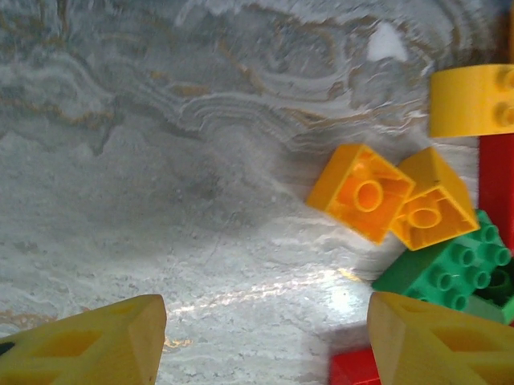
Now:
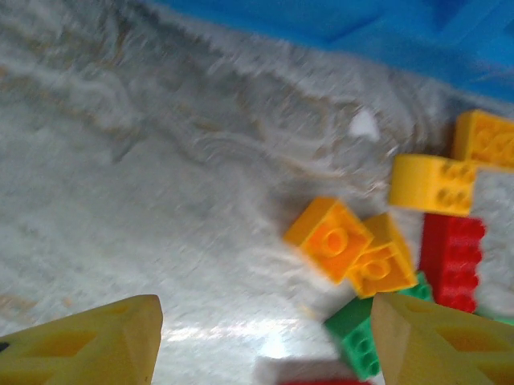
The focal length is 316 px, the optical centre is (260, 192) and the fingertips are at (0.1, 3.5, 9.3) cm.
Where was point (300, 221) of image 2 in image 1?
[324, 178]
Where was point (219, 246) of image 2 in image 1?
[236, 224]
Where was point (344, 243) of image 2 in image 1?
[381, 194]
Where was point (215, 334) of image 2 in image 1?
[252, 316]
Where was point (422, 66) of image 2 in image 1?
out of view
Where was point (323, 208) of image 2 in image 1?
[346, 159]
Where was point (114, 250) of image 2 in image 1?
[121, 250]
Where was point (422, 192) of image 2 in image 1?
[472, 114]
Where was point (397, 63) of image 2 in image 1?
out of view
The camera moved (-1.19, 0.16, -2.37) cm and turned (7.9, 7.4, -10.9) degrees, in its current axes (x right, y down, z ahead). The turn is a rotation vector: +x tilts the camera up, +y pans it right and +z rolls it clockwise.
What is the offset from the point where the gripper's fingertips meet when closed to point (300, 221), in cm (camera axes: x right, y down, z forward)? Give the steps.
Same point in image 1: (324, 178)
Lens distortion: small
With the camera's turn undone = (324, 178) rotated by (-7.9, -7.4, 10.9) degrees = (280, 230)
Parallax in x = 280 - 300 = -20 px
Pixels from centre = 280 - 260 = 20 px
Depth = (focal length * move right - pixels from centre * move ahead) / parallax = (316 * (-1.19) - 20 * (-2.37)) / (-20) = (-376.04 - (-47.4)) / (-20) = -328.64 / (-20) = 16.4 cm
Right of the camera = (x - centre x) * depth / focal length = (300 - 260) * 16.4 / 316 = 2.1 cm
Down from the camera = (y - centre y) * depth / focal length = (221 - 192) * 16.4 / 316 = 1.5 cm
From the fingertips = (right, down, depth) - fingertips = (2.1, 1.5, 16.4) - (0.1, 3.5, 9.3) = (2.0, -2.0, 7.1) cm
Between the fingers? no
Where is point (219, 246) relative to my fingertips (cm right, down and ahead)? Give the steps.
Same point in image 1: (236, 224)
Lens distortion: small
With the camera's turn undone = (236, 224) rotated by (-7.9, -7.4, 10.9) degrees = (183, 260)
Parallax in x = 183 - 219 = -36 px
Pixels from centre = 183 - 260 = -77 px
Depth = (focal length * move right - pixels from centre * move ahead) / parallax = (316 * (-1.19) - (-77) * (-2.37)) / (-36) = (-376.04 - 182.49) / (-36) = -558.53 / (-36) = 15.5 cm
Right of the camera = (x - centre x) * depth / focal length = (219 - 260) * 15.5 / 316 = -2.0 cm
Down from the camera = (y - centre y) * depth / focal length = (246 - 192) * 15.5 / 316 = 2.6 cm
From the fingertips = (right, down, depth) - fingertips = (-2.0, 2.6, 15.5) - (0.1, 3.5, 9.3) = (-2.1, -0.9, 6.2) cm
Between the fingers? no
